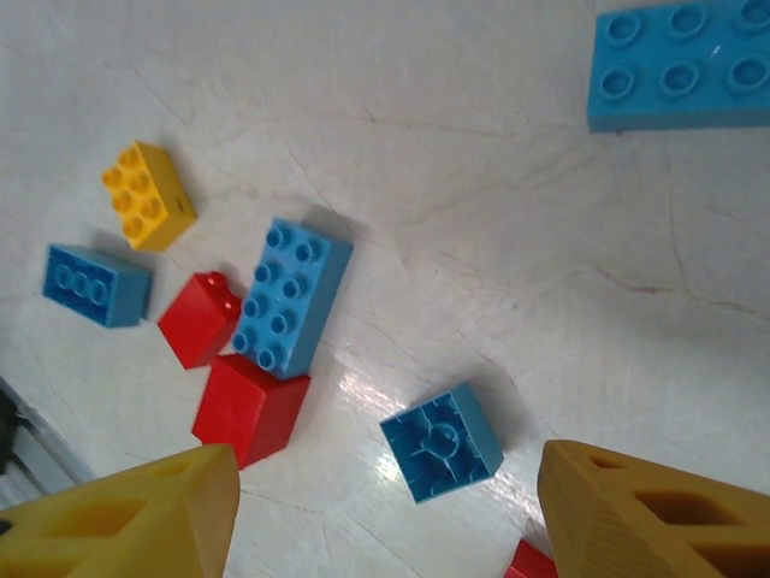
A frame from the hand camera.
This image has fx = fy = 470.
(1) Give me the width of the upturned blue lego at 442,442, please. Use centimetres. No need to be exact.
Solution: 4
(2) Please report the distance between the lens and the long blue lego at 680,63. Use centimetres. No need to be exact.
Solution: 13
